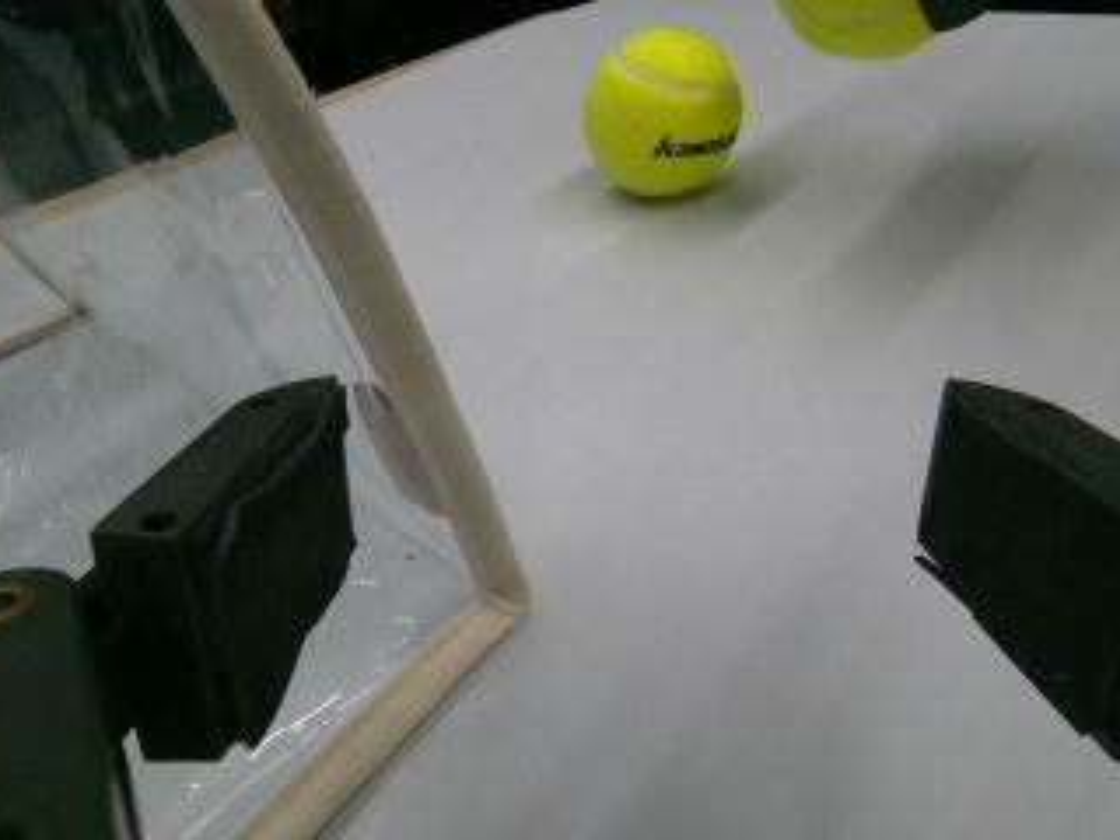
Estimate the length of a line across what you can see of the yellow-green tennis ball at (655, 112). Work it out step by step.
Physical size ≈ 6.3 cm
Edges: (582, 112), (740, 112)
Size in the image = 740 − 582 = 158 px
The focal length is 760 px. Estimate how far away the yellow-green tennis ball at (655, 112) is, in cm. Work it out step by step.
Depth = focal length × physical size ÷ size in the image = 760 × 6.3 ÷ 158 = 30.3 cm
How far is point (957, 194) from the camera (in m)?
0.317
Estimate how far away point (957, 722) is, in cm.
14.8
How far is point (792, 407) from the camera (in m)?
0.222
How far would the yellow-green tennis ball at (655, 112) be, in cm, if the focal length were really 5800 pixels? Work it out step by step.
Depth = focal length × physical size ÷ size in the image = 5800 × 6.3 ÷ 158 = 231.3 cm
